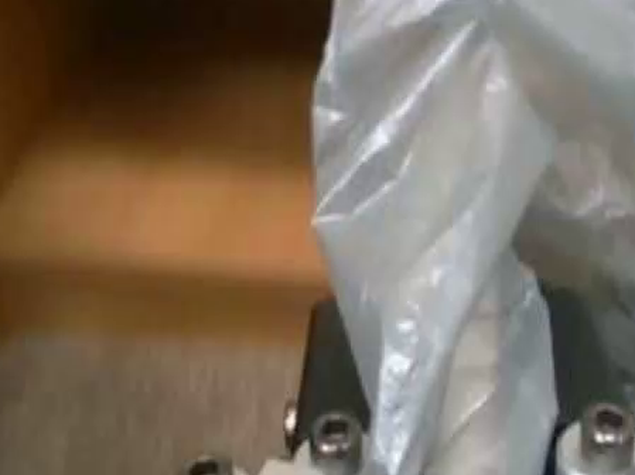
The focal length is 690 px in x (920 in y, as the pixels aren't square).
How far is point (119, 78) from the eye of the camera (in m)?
0.565

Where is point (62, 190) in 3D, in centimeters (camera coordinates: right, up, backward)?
(-17.1, 2.4, -48.8)

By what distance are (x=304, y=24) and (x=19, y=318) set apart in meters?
0.295

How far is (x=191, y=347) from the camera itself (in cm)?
48.0

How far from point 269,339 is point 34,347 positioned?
15.8 cm

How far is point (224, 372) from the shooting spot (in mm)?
470

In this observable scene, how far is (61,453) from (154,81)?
0.758 feet

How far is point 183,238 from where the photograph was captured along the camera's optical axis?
1.519ft

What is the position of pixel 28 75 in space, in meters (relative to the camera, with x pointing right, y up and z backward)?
(-0.198, 0.084, -0.501)

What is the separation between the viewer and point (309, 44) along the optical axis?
1.975 feet

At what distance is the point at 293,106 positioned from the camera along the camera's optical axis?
21.58 inches

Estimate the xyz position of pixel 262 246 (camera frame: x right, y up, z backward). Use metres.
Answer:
(-0.034, -0.005, -0.458)

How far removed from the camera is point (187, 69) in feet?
1.882

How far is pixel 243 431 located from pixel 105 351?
0.108 m

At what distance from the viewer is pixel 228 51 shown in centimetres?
59.3

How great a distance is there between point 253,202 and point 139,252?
0.260ft

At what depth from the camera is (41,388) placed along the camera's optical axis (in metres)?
0.466

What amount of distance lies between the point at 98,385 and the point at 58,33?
0.205 metres
